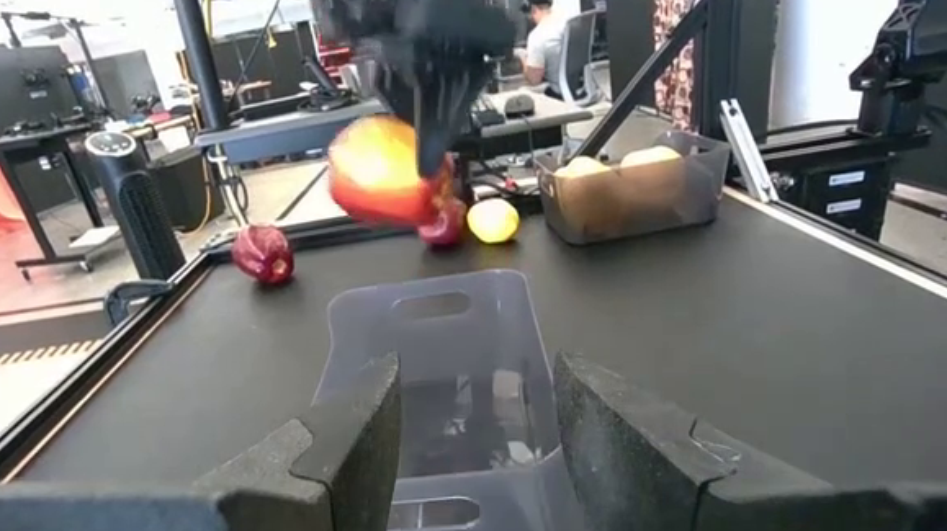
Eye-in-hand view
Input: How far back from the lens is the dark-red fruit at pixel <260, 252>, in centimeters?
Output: 65.7
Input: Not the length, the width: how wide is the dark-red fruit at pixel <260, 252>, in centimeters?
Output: 7.4
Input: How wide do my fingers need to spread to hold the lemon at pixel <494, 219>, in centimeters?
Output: 6.5
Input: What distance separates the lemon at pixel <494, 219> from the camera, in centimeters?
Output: 64.7
